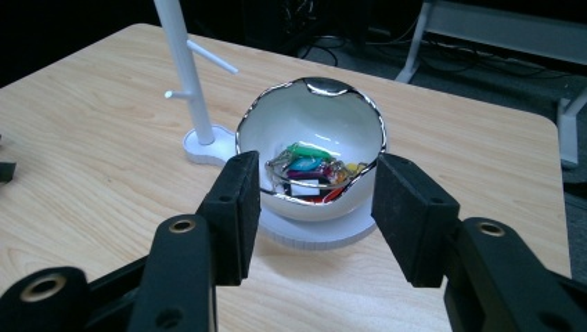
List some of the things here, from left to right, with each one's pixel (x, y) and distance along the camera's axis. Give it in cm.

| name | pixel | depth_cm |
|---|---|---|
| white mug tree | [208, 143] | 36.7 |
| white round stand | [222, 150] | 36.0 |
| white bowl | [331, 115] | 30.4 |
| white round stand | [356, 226] | 28.3 |

